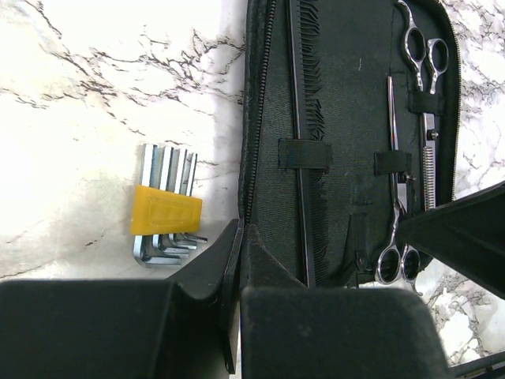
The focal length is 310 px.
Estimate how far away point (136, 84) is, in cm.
14.6
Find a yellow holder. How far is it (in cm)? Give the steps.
Position in the image: (162, 212)
Edge pixels: (132, 209), (199, 217)
Size in the image = sqrt((199 - 132)^2 + (217 - 209)^2) = 67 px
Real size: about 3.3 cm
Distance from the camera = focal length * real size / size in the image = 310 * 3.3 / 67 = 15.3 cm
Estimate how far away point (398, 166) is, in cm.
21.8
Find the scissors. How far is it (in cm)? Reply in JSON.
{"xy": [435, 43], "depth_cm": 23.3}
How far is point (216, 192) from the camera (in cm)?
16.7
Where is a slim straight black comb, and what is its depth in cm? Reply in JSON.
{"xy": [304, 54], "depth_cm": 17.8}
